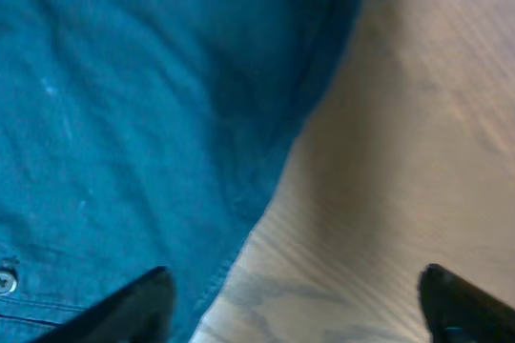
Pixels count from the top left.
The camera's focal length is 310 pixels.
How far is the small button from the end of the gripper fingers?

21.3 cm

